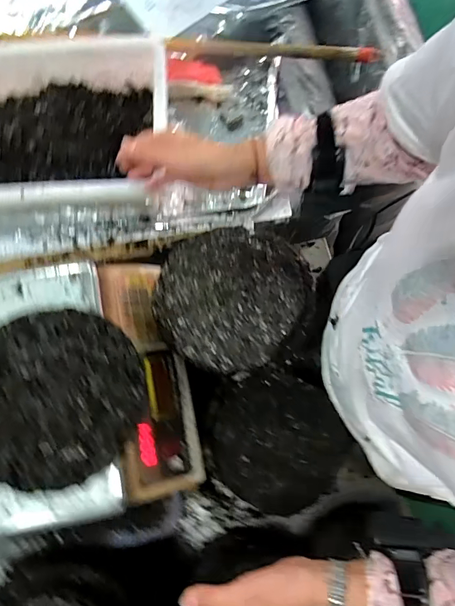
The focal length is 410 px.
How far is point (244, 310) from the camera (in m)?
0.569
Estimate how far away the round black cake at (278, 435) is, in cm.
65.9
